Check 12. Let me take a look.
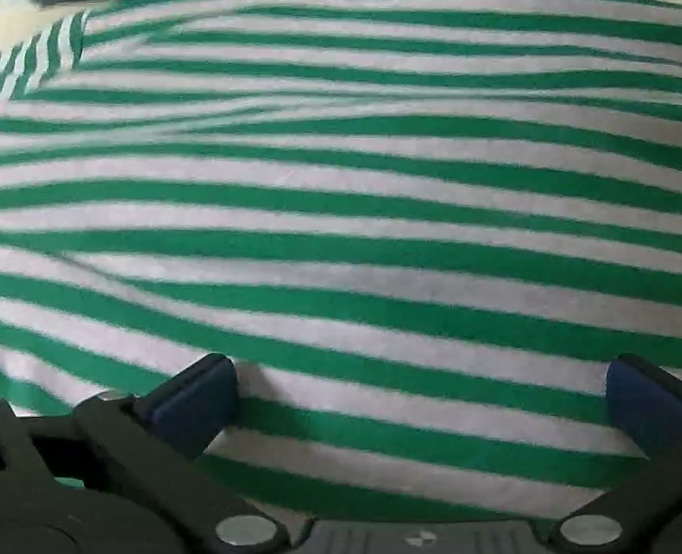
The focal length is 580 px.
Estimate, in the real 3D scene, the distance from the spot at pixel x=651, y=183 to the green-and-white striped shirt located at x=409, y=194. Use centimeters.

approximately 8 centimetres

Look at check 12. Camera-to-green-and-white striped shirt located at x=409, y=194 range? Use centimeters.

approximately 17 centimetres

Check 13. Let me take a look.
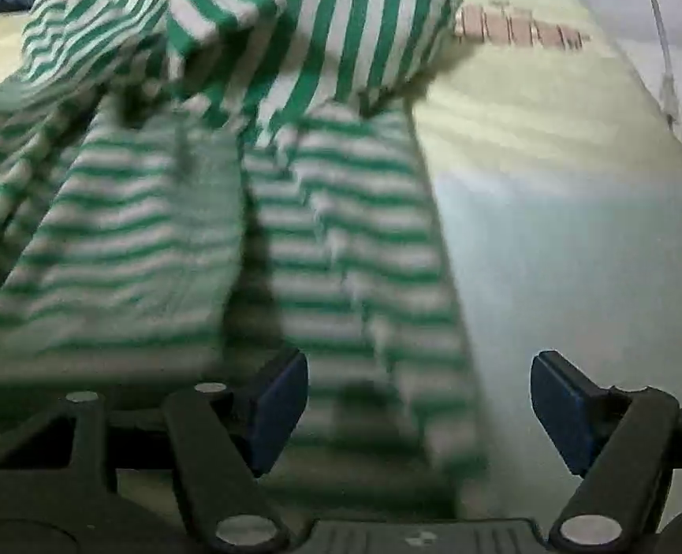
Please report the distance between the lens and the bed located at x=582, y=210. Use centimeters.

approximately 25 centimetres

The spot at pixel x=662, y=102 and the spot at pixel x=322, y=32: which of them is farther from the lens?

the spot at pixel x=662, y=102

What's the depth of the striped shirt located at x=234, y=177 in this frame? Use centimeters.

approximately 26 centimetres

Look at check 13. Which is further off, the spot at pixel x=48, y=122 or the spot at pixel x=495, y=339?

the spot at pixel x=48, y=122

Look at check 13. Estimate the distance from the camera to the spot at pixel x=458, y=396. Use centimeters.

approximately 19 centimetres

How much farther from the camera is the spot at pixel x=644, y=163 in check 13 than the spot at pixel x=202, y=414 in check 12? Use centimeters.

16 centimetres

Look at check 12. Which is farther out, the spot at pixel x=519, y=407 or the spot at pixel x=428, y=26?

the spot at pixel x=428, y=26

